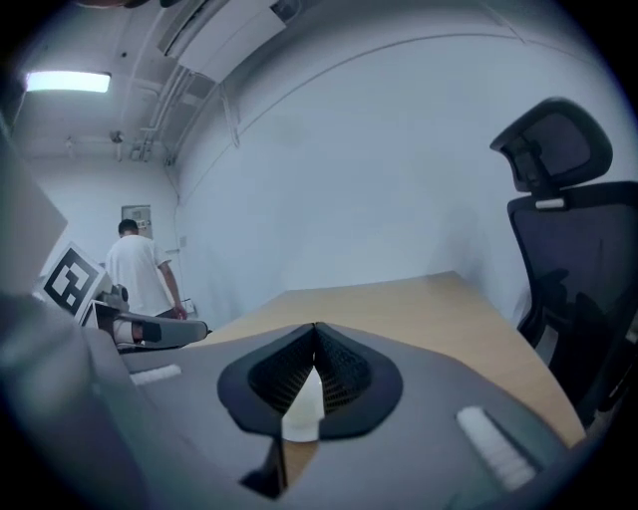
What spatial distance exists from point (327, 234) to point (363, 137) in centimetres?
53.9

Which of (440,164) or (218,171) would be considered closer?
(440,164)

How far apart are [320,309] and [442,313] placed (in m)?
0.427

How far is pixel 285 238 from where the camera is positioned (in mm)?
929

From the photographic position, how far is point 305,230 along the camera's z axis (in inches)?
33.57

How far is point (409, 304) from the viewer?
1.398ft

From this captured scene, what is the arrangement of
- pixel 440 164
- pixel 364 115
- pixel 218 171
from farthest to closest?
1. pixel 218 171
2. pixel 364 115
3. pixel 440 164

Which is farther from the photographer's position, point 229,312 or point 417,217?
point 229,312

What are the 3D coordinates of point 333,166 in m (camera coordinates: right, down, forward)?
(0.077, -0.453, 0.731)

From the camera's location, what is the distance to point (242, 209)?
43.63 inches

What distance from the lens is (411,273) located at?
0.614 metres

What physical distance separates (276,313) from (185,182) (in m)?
2.434

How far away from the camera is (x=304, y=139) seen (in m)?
0.792

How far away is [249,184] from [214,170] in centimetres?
70.0

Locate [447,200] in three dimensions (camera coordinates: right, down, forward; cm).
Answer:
(54.5, -22.1, 50.8)

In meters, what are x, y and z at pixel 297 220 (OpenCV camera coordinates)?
(-0.125, -0.188, 0.872)

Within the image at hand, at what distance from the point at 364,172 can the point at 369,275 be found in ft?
1.643

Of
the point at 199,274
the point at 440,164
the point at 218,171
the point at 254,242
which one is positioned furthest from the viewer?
the point at 199,274

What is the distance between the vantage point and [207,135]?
4.440 feet

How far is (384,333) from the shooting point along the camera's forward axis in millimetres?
341

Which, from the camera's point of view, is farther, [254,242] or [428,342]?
[254,242]

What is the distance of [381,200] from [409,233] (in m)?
0.195

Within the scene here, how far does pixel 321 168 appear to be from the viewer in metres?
0.764
